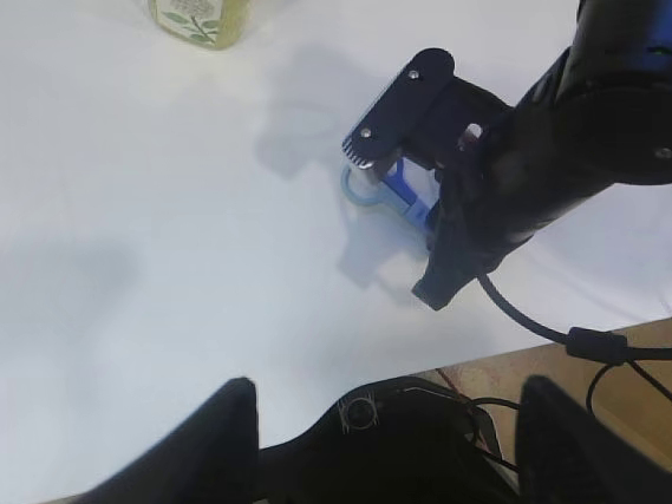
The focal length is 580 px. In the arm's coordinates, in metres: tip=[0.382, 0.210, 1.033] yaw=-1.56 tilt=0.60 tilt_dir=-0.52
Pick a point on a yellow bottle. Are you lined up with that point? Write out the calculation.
Yellow bottle: pixel (210, 24)
Going straight down, the gripper lands at: (247, 366)
Error right in the image ≈ -0.033 m
Error up in the image ≈ 0.213 m
Image right, in the arm's axes = (cos(yaw), sin(yaw)) = (cos(-1.56), sin(-1.56)) = (0.011, -1.000)
Image up, in the arm's axes = (-sin(yaw), cos(yaw)) = (1.000, 0.011)
Move = error right × image right + error up × image up = -0.033 × (0.011, -1.000) + 0.213 × (1.000, 0.011) = (0.213, 0.035) m
Goal = tip + move = (0.382, 0.210) + (0.213, 0.035) = (0.595, 0.245) m
Distance to move = √(0.213² + 0.035²) = 0.216 m
Lined up (within 0.02 m)? 0.216 ≥ 0.02, so no
